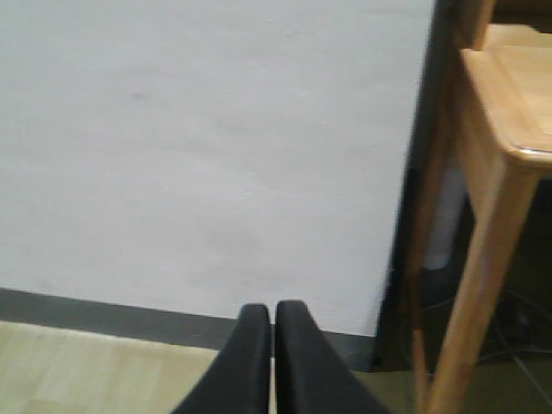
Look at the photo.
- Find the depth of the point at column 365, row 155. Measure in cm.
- 80.2 cm
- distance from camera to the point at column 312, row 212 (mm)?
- 889 mm
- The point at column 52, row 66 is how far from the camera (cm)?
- 81.4 cm
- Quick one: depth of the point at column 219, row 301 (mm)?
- 1021 mm
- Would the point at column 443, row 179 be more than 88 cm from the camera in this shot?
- yes
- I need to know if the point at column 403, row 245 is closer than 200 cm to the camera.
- yes
